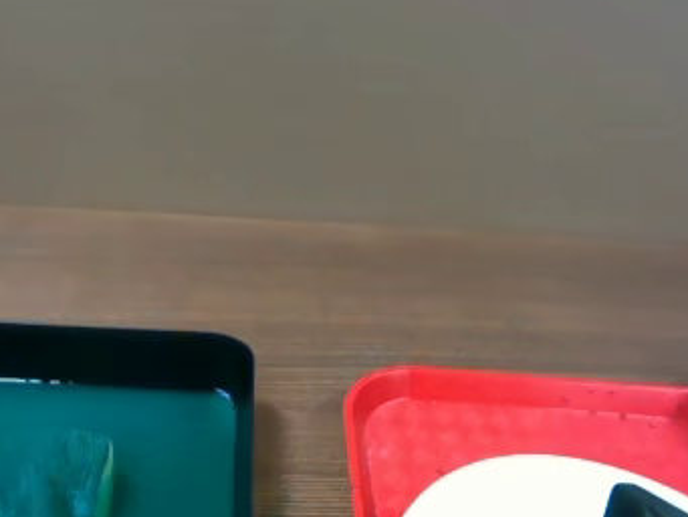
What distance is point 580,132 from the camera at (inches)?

It's 24.4 in away.

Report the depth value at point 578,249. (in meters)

The camera is 0.635 m from point 578,249.

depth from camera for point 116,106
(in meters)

Around 0.558 m.

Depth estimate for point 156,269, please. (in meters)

Depth: 0.511 m.

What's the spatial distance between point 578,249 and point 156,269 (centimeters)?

38.6 cm or so.

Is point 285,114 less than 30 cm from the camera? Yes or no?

no

